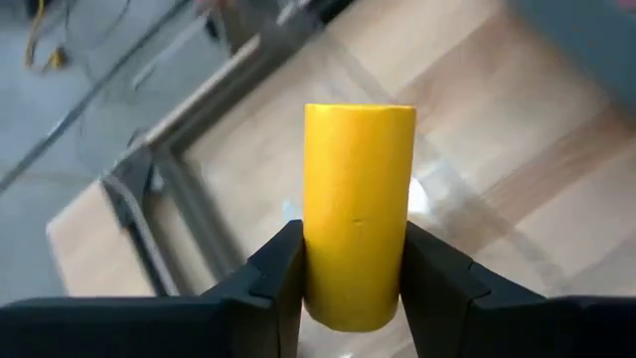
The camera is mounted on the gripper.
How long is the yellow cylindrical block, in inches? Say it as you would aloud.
two inches
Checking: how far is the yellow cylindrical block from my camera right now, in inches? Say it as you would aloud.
three inches
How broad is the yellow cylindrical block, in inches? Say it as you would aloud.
one inch
